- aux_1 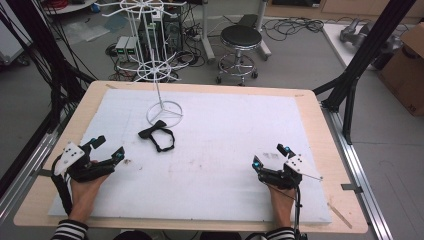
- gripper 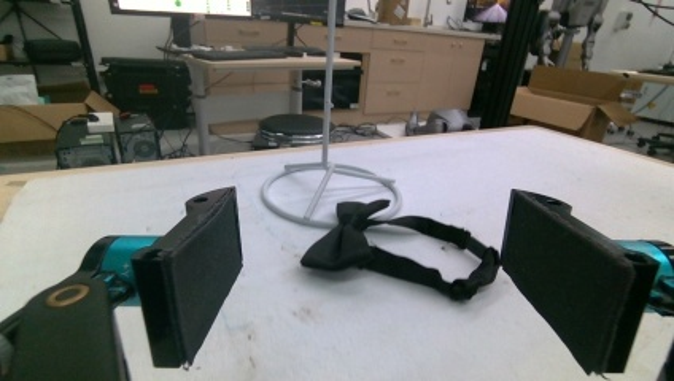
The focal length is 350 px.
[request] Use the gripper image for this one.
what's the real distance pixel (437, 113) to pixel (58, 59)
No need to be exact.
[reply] 2794mm
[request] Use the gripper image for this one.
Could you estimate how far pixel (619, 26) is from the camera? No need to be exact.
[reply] 3824mm
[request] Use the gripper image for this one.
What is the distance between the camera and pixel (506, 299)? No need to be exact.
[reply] 226mm
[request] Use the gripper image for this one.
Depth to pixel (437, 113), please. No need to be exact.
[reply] 2956mm
